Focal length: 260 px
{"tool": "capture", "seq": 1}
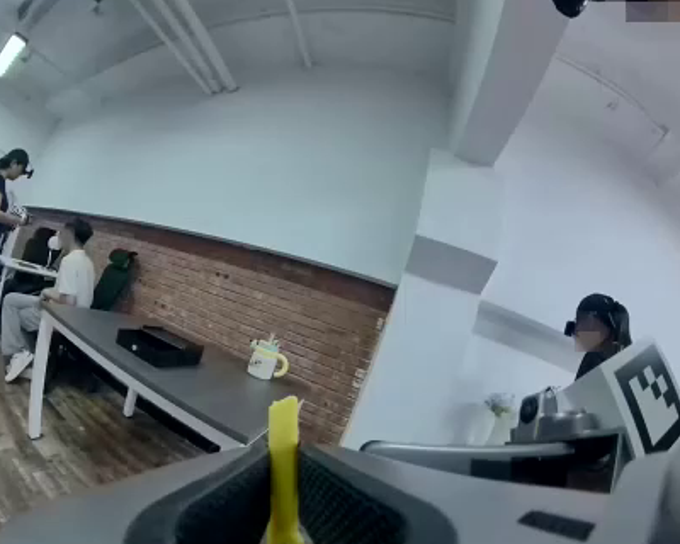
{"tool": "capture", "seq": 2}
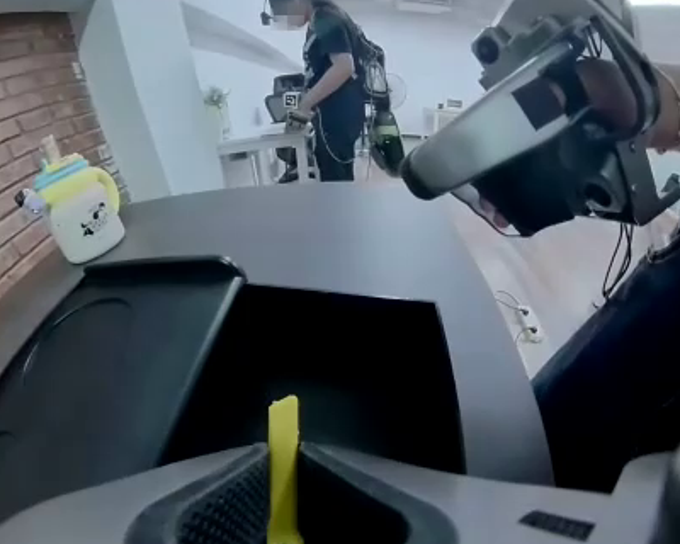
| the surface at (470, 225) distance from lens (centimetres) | 214 |
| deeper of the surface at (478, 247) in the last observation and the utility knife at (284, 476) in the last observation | surface at (478, 247) in the last observation |
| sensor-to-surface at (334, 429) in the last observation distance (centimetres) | 14 |
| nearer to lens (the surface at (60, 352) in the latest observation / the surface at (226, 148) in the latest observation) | surface at (60, 352) in the latest observation |
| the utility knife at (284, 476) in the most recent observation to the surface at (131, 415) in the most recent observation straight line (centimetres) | 7 |
